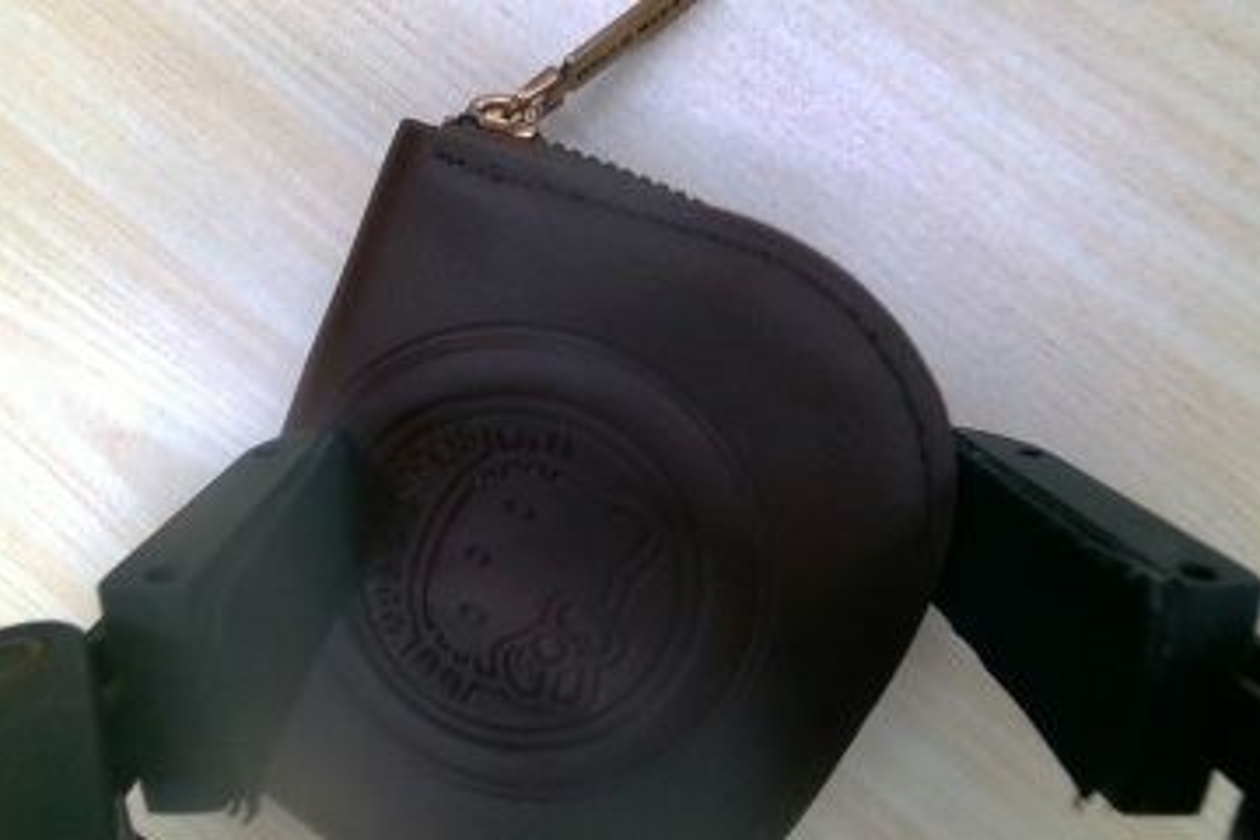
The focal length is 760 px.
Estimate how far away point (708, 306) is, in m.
0.09
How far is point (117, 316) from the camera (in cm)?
13.0
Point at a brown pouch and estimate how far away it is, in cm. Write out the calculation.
Location: (628, 393)
Edge pixels: (373, 481), (950, 509)
Apparent size = sqrt((950 - 373)^2 + (509 - 481)^2) = 578 px
Real size: about 7.0 cm
Distance from the camera = focal length * real size / apparent size = 760 * 7.0 / 578 = 9.2 cm
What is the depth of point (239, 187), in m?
0.12
